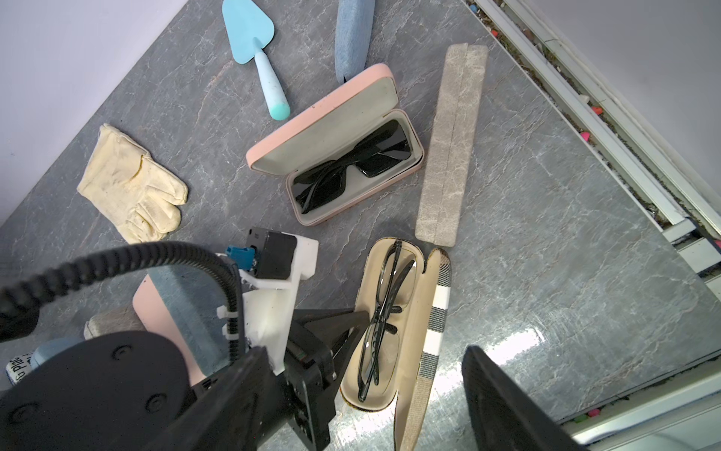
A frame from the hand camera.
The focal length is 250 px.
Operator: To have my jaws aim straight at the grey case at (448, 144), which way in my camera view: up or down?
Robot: up
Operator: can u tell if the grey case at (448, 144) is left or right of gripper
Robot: right
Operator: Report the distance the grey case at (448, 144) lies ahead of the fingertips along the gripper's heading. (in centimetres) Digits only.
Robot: 15.0
